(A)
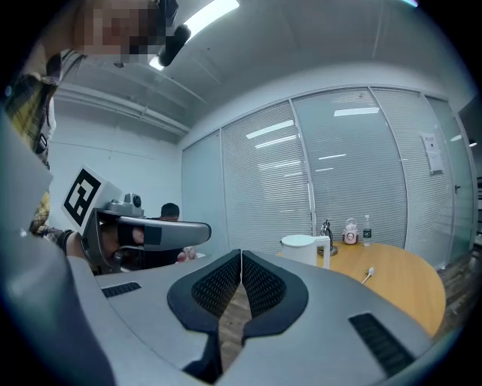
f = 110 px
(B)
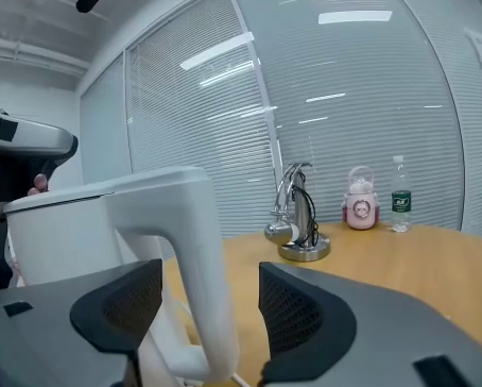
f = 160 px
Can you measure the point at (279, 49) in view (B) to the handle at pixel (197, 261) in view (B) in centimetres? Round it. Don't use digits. ninety-nine centimetres
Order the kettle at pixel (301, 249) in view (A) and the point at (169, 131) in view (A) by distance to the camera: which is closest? the kettle at pixel (301, 249) in view (A)
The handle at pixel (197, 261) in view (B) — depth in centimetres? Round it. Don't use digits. eight centimetres
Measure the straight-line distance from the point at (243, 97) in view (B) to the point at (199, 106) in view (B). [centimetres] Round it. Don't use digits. twenty-seven centimetres
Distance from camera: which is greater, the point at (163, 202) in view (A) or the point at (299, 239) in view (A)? the point at (163, 202) in view (A)
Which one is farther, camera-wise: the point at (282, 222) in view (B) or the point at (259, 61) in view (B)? the point at (259, 61) in view (B)
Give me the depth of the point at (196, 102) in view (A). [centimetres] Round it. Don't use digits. two hundred four centimetres
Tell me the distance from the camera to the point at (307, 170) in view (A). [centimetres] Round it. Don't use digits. one hundred three centimetres
